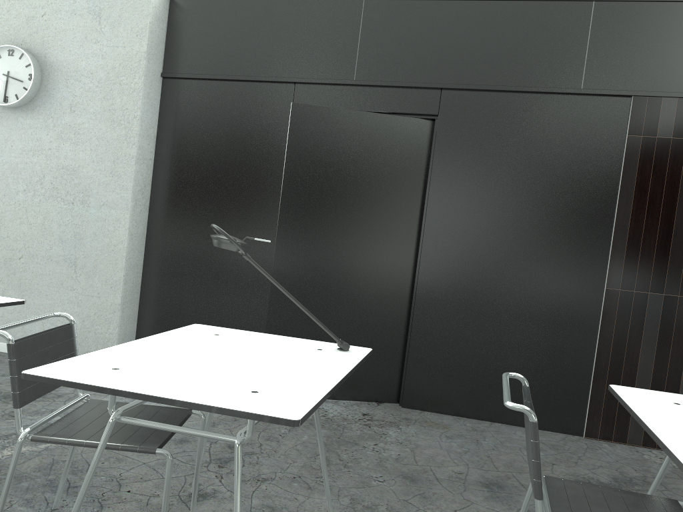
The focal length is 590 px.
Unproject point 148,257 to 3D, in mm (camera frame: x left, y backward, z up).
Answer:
(1327, -4066, -11)

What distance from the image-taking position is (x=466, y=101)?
141 inches

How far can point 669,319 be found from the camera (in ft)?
10.9

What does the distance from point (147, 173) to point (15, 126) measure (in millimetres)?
978

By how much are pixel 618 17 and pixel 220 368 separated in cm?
310

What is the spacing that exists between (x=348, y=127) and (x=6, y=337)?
2.45 metres

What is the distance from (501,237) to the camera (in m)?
3.53

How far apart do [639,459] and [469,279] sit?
4.37ft

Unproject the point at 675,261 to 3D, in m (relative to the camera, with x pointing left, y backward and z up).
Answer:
(-1.87, -3.30, -0.03)

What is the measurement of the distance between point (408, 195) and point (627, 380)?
1665 mm

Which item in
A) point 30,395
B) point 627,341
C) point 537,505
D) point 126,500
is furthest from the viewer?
point 627,341

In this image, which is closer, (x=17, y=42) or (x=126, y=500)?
(x=126, y=500)

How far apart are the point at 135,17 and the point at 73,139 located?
90cm

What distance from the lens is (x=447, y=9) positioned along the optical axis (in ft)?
11.9

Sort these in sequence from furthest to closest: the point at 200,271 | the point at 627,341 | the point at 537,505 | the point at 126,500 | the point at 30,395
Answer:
the point at 200,271 > the point at 627,341 > the point at 126,500 > the point at 30,395 > the point at 537,505

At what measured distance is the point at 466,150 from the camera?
3.58m

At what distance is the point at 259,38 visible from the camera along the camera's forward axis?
12.7 ft

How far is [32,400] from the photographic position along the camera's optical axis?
1.71m

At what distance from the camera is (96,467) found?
4.88ft

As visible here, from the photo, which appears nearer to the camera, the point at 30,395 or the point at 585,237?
the point at 30,395

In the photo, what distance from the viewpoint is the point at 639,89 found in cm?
335

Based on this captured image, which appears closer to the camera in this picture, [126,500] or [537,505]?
[537,505]

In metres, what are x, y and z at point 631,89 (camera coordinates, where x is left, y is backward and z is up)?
(-1.65, -3.36, 0.94)
